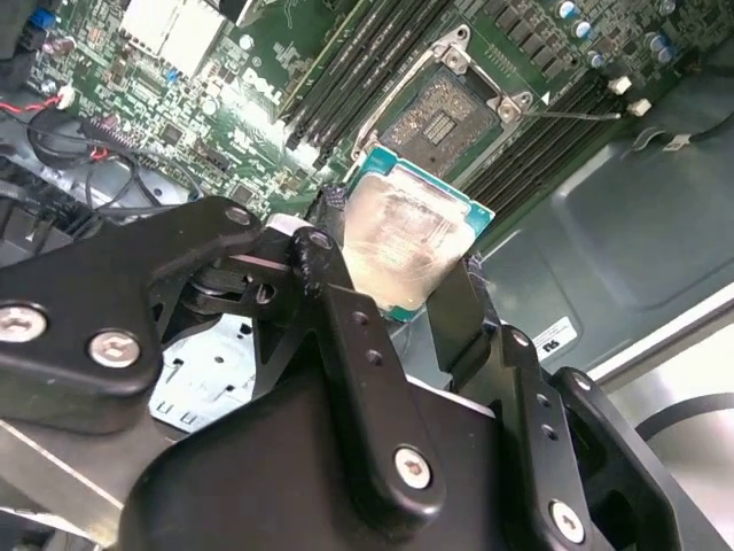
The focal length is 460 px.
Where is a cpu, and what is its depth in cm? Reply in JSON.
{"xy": [410, 243], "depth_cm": 14.5}
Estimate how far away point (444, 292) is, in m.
0.15
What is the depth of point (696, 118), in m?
0.25
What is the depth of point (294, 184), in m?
0.31
